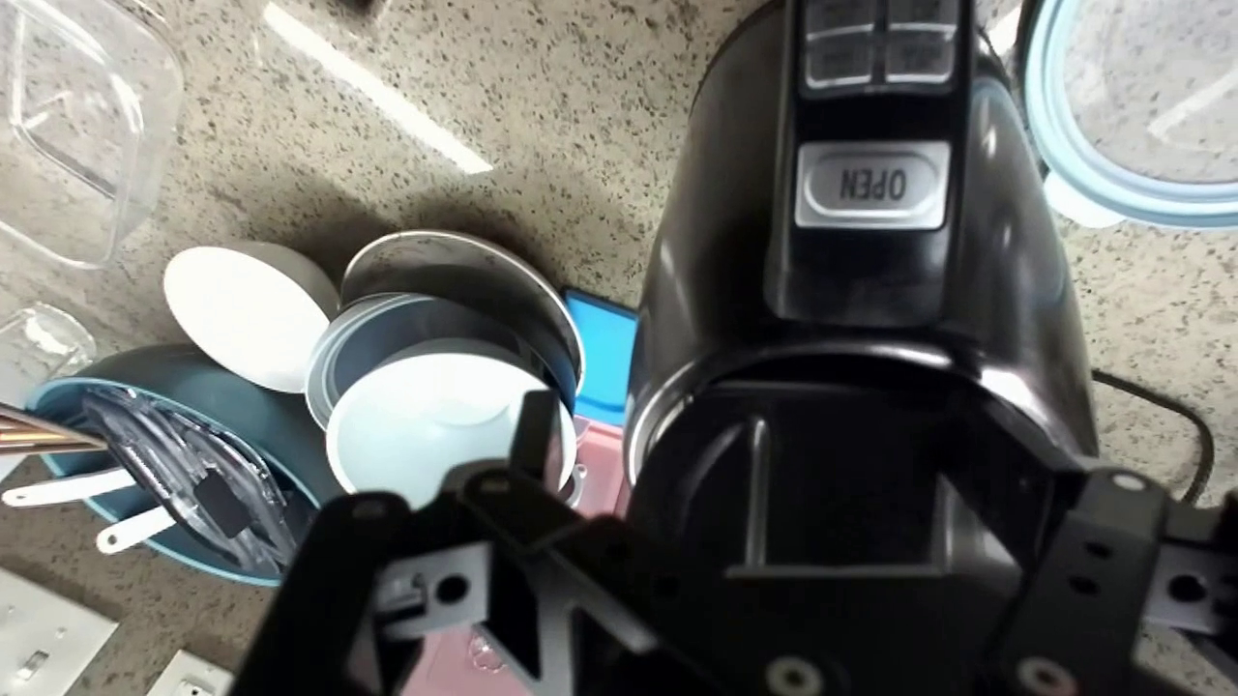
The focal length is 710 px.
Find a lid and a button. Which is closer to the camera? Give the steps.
Lid: pixel (251, 293), depth ~ 47.6 cm
Button: pixel (870, 182), depth ~ 14.9 cm
Depths: 14.9 < 47.6
Answer: button
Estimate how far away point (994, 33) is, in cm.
32.6
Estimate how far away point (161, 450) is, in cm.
49.9
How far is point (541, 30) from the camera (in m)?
0.37
